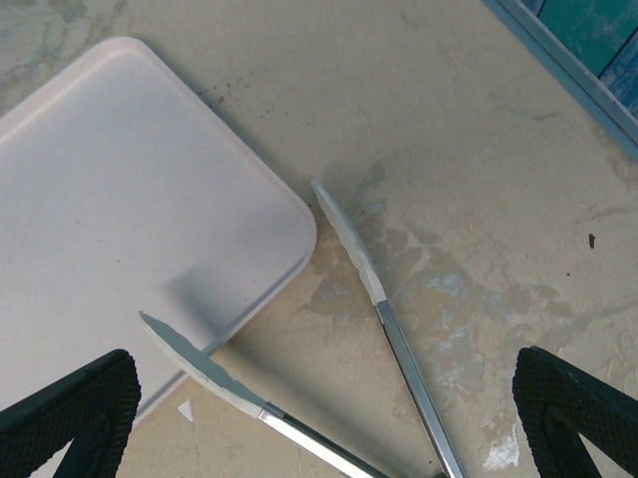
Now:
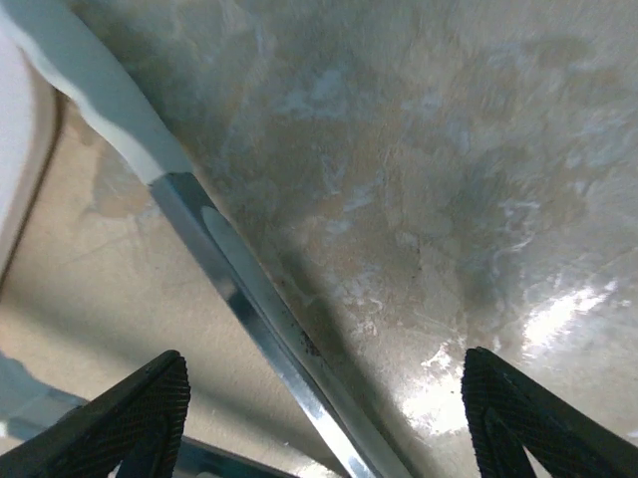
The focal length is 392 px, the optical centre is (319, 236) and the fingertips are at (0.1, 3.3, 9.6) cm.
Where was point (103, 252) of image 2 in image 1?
[305, 331]
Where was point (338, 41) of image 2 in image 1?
[458, 264]
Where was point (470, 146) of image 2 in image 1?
[510, 321]
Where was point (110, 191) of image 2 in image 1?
[322, 300]
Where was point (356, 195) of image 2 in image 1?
[457, 331]
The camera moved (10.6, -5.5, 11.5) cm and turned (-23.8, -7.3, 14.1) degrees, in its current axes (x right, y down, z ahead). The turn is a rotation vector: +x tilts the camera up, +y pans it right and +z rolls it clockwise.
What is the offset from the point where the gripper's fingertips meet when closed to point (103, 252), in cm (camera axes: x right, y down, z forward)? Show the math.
Same point in image 1: (305, 331)
Lens distortion: small
Corrected for the turn = (305, 331) rotated by (23.8, 7.3, -14.1) degrees = (358, 161)
Parallax in x = 358 - 103 = 255 px
Pixels from centre = 358 - 319 = 39 px
Depth = (focal length × move right - pixels from centre × move ahead) / parallax = (392 × 10.6 - 39 × 11.5) / 255 = (4155.2 - 448.5) / 255 = 3706.7 / 255 = 14.5 cm
Right of the camera = (x - centre x) × depth / focal length = (103 - 319) × 14.5 / 392 = -8.0 cm
Down from the camera = (y - centre y) × depth / focal length = (252 - 236) × 14.5 / 392 = 0.6 cm
Offset = (right, down, depth) - fingertips = (-8.0, 0.6, 14.5) - (0.1, 3.3, 9.6) = (-8.1, -2.7, 4.9) cm
Would closing now pinch that exact spot? no
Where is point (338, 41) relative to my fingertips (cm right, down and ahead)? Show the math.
Same point in image 1: (458, 264)
Lens distortion: small
Corrected for the turn = (458, 264) rotated by (23.8, 7.3, -14.1) degrees = (513, 45)
Parallax in x = 513 - 338 = 175 px
Pixels from centre = 513 - 319 = 194 px
Depth = (focal length × move right - pixels from centre × move ahead) / parallax = (392 × 10.6 - 194 × 11.5) / 175 = (4155.2 - 2231) / 175 = 1924.2 / 175 = 11.0 cm
Right of the camera = (x - centre x) × depth / focal length = (338 - 319) × 11.0 / 392 = 0.5 cm
Down from the camera = (y - centre y) × depth / focal length = (41 - 236) × 11.0 / 392 = -5.5 cm
Offset = (right, down, depth) - fingertips = (0.5, -5.5, 11.0) - (0.1, 3.3, 9.6) = (0.4, -8.8, 1.4) cm
Would closing now pinch that exact spot? no
